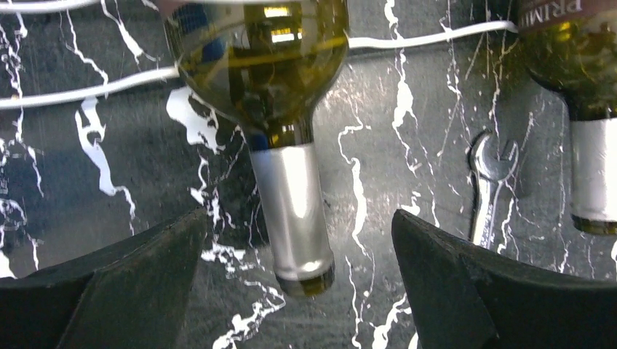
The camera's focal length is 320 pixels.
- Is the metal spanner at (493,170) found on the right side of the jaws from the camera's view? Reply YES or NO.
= YES
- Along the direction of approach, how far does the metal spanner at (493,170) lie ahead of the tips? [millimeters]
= 59
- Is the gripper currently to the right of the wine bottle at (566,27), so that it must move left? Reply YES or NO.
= NO
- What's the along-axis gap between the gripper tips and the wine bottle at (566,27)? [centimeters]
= 7.5
